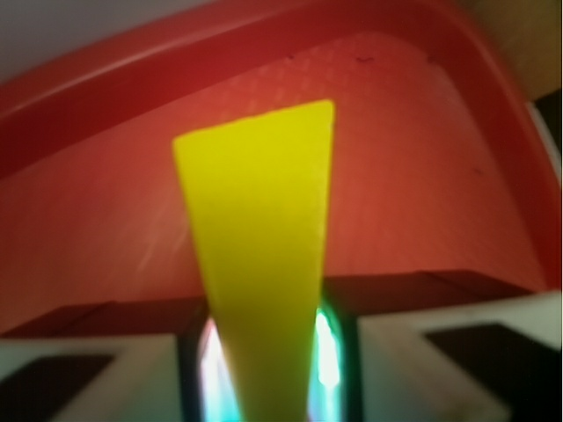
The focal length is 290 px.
| pixel [35, 269] distance to camera (inches) | 3.4 |
| pixel [376, 21] observed depth (inches) | 4.3 |
| distance camera to pixel [438, 121] (inches) | 4.6 |
| measured distance pixel [438, 121] to pixel [376, 21] (inches) | 1.9 |
